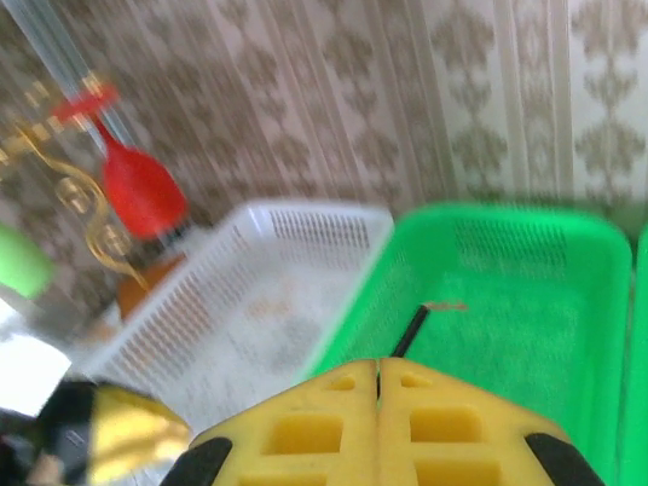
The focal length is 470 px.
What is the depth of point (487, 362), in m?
0.509
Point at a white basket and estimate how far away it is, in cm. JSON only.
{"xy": [226, 333], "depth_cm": 64.8}
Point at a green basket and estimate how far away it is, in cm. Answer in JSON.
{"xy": [541, 276], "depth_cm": 56.9}
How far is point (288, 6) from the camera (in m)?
0.554
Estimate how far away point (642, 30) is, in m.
0.422
